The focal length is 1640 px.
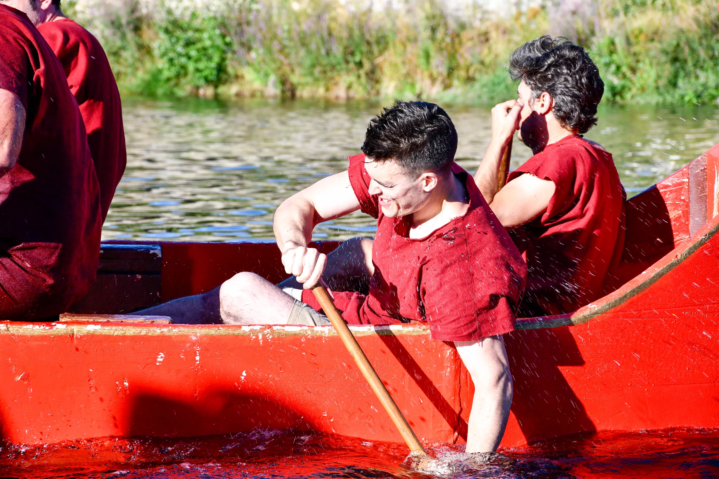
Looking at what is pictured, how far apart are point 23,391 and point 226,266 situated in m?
2.57

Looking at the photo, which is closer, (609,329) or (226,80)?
(609,329)

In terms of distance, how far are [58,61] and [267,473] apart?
5.26ft

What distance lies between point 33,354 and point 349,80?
96.5ft

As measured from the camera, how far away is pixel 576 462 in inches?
231

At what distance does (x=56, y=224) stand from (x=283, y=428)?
118 centimetres

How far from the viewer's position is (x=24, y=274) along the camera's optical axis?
541cm

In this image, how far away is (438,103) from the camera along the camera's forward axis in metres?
32.3

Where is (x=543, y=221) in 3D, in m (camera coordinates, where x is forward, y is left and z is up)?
(5.79, -0.65, 0.07)

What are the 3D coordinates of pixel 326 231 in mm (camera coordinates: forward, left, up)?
(13352, 269, 62)

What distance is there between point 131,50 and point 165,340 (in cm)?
3433

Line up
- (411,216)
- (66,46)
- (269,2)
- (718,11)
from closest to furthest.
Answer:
(411,216), (66,46), (718,11), (269,2)

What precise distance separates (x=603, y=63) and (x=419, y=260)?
88.6 feet

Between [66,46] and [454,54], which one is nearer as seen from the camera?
[66,46]

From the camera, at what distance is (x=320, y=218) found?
624cm

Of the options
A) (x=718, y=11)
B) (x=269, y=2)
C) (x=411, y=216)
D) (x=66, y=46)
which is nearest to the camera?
(x=411, y=216)

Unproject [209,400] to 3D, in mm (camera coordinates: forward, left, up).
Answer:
(5848, 535, -575)

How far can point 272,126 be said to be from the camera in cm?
2628

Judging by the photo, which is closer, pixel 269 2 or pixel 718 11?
pixel 718 11

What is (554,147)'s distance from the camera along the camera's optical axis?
5848mm

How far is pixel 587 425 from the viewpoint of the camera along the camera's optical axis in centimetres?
596

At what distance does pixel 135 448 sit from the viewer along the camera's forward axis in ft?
19.5

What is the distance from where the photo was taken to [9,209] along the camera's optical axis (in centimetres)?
531
